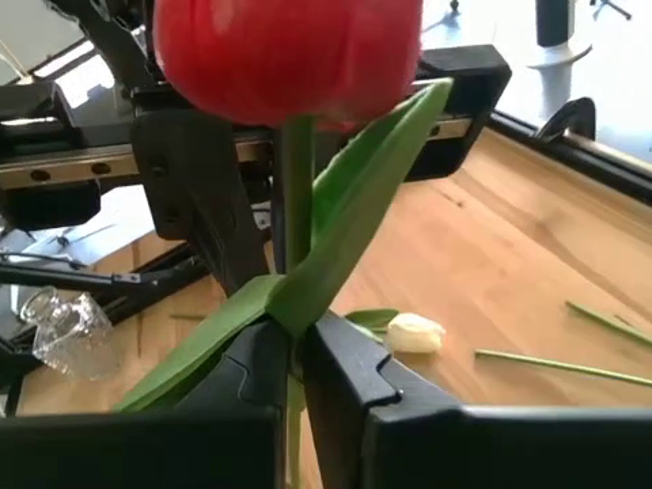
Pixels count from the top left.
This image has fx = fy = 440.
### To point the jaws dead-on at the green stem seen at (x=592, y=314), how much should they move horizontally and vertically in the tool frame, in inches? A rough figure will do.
right by 10 inches, then down by 5 inches

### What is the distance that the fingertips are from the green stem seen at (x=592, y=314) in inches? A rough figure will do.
14 inches

